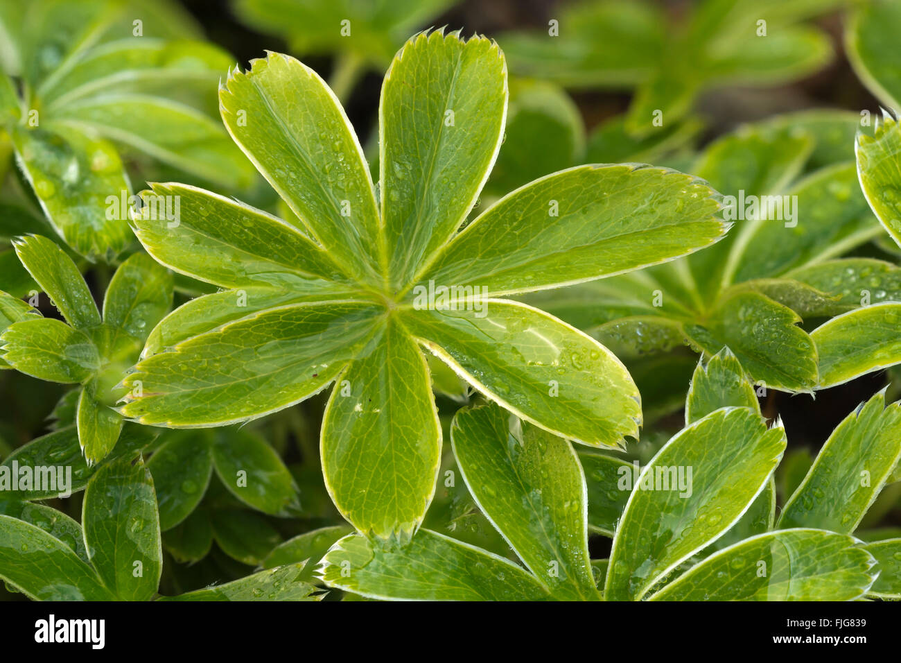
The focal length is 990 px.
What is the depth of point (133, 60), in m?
0.12
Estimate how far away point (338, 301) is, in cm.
9.0
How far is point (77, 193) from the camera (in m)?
0.10
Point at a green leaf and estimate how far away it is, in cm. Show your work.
Position in the image: (579, 230)
Edge pixels: (414, 290), (714, 197)
Span in the image = √((714 - 414)² + (290 - 197)²) = 314 px
Real span ≈ 2.8 cm
Depth = focal length × real span / span in the image = 990 × 2.8 / 314 = 8.8 cm
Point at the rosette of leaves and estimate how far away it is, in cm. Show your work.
Position in the image: (391, 275)
Edge pixels: (147, 338), (720, 221)
Span in the image = √((720 - 147)² + (338 - 221)²) = 585 px
Real span ≈ 5.2 cm
Depth = focal length × real span / span in the image = 990 × 5.2 / 585 = 8.8 cm
